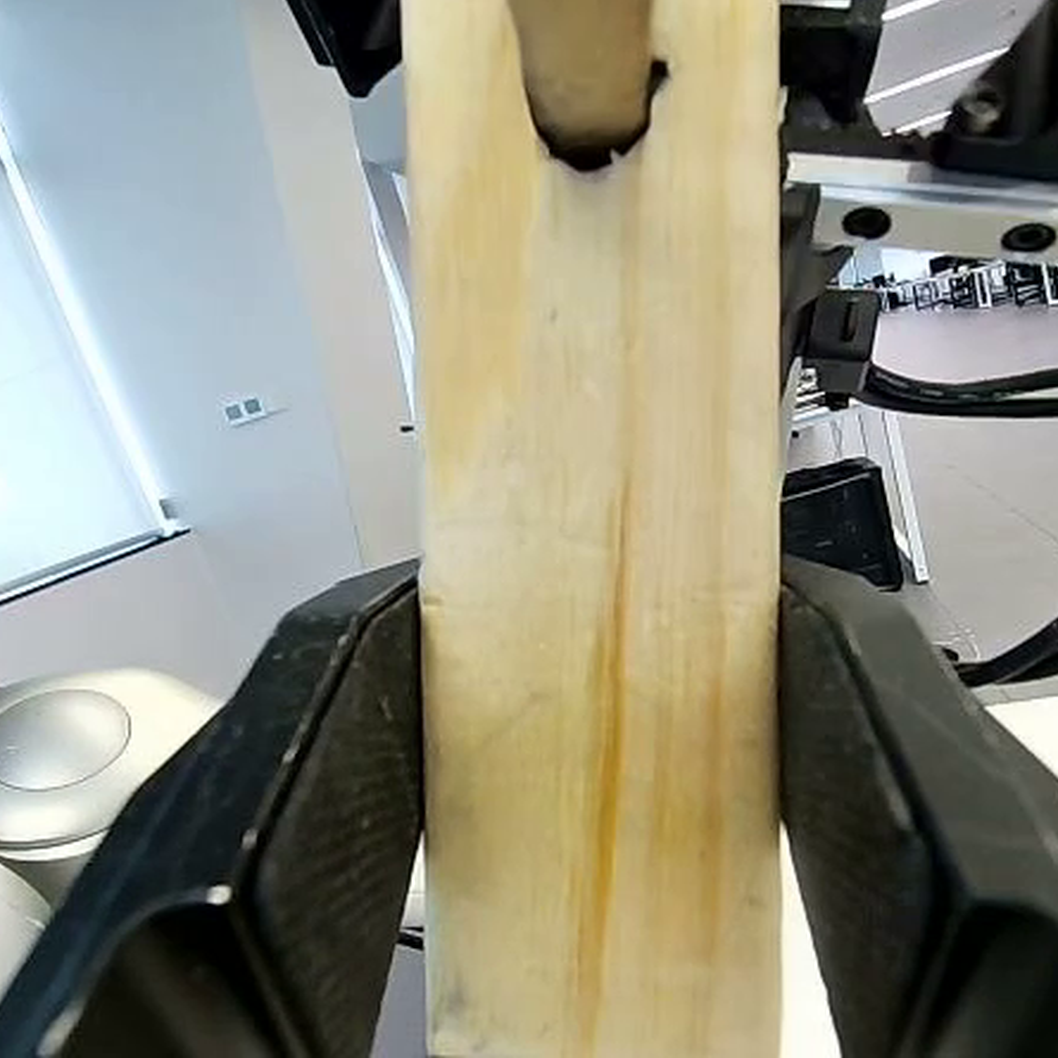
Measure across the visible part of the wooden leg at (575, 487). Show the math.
True size ≈ 4.0 cm
Endpoints: (424, 488), (778, 486)
Apparent size = √((778 − 424)² + (488 − 486)²) = 354 px
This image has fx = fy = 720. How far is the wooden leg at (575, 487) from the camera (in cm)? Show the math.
Depth = focal length × true size ÷ apparent size = 720 × 4.0 ÷ 354 = 8.1 cm
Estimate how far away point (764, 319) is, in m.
0.08
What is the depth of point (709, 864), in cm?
8.1
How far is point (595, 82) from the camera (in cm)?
7.0
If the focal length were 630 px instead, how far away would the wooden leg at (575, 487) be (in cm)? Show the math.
Depth = focal length × true size ÷ apparent size = 630 × 4.0 ÷ 354 = 7.1 cm
